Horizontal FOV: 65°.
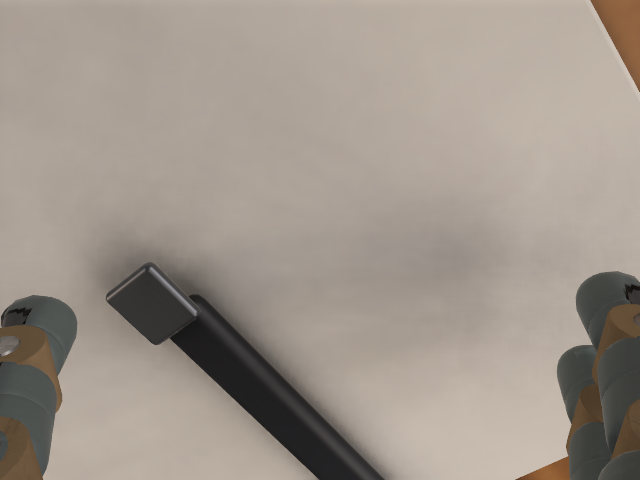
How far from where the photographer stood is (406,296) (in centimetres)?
14.0

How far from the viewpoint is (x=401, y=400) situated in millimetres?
156

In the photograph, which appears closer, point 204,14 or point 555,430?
point 204,14

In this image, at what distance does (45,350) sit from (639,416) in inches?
3.94

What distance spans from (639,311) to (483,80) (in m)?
0.06

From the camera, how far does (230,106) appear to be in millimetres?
121

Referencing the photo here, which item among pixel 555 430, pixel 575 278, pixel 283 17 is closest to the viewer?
pixel 283 17

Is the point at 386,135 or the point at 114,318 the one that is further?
the point at 114,318

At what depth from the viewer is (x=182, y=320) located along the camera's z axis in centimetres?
13.4

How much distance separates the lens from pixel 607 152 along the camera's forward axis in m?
0.12

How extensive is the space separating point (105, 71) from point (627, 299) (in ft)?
0.41

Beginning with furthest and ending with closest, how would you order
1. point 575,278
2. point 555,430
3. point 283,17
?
1. point 555,430
2. point 575,278
3. point 283,17

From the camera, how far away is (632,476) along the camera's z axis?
60mm

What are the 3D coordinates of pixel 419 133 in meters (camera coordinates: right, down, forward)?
(0.024, -0.025, 0.121)

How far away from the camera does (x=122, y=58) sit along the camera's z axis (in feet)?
0.39

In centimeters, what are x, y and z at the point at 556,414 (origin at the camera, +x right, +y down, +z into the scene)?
(7.2, 5.3, 15.4)

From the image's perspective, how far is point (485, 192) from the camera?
12.6 centimetres

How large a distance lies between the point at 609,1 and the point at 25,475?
0.459ft

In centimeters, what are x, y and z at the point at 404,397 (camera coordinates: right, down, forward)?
(2.6, 4.8, 15.5)

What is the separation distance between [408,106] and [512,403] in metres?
0.10

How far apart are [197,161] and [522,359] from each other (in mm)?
106

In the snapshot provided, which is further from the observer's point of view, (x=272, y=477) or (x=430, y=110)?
(x=272, y=477)

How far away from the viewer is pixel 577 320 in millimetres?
140
